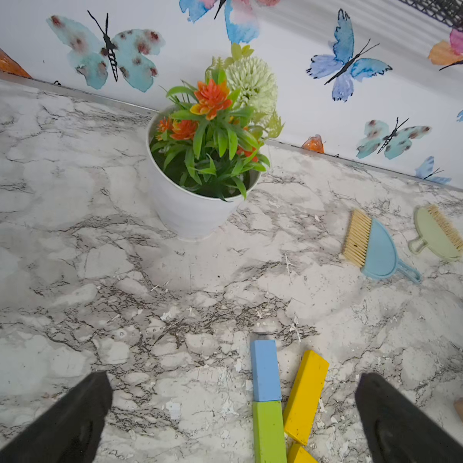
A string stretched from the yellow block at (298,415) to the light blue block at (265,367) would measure 5.9 centimetres.
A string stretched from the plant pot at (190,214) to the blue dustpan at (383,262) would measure 36.0 centimetres.
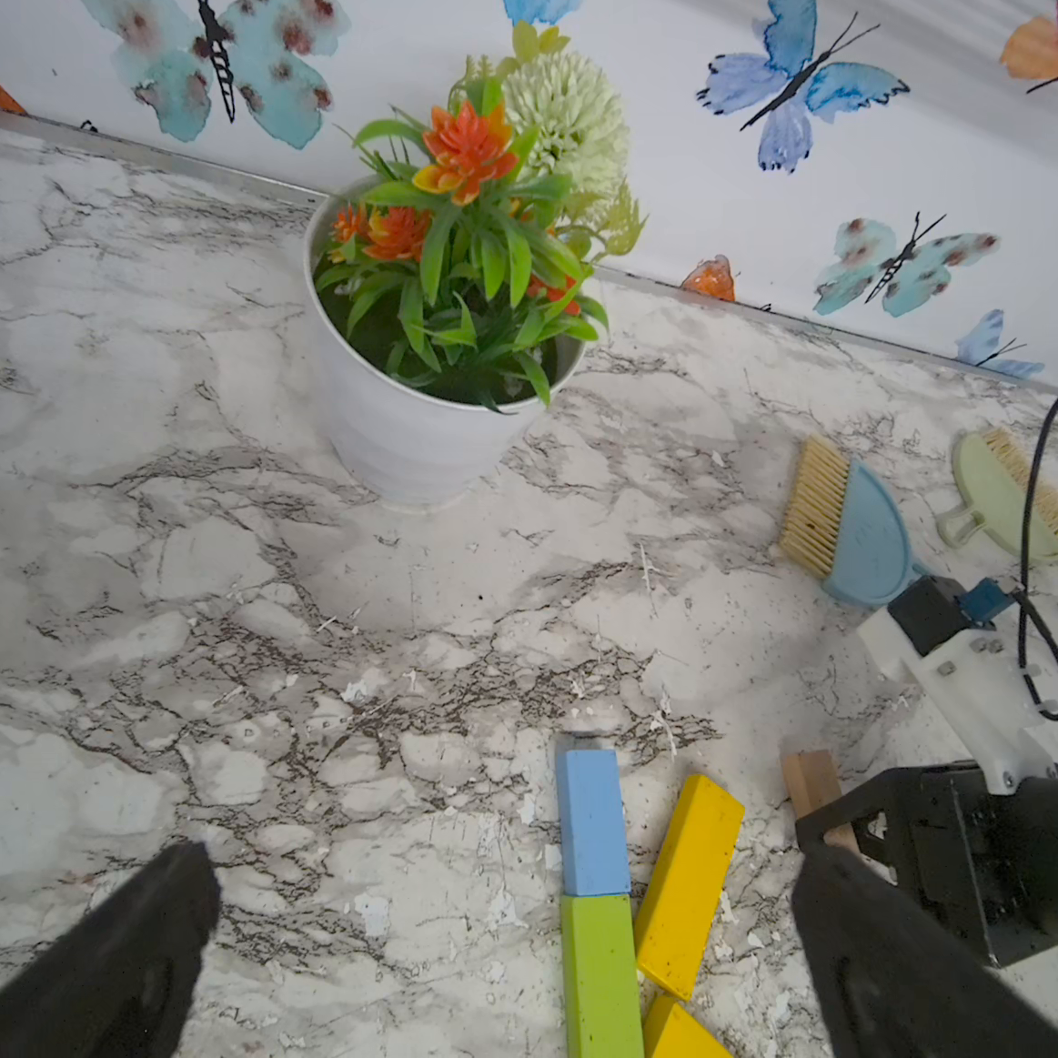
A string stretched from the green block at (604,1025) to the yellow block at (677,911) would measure 5.6 centimetres.
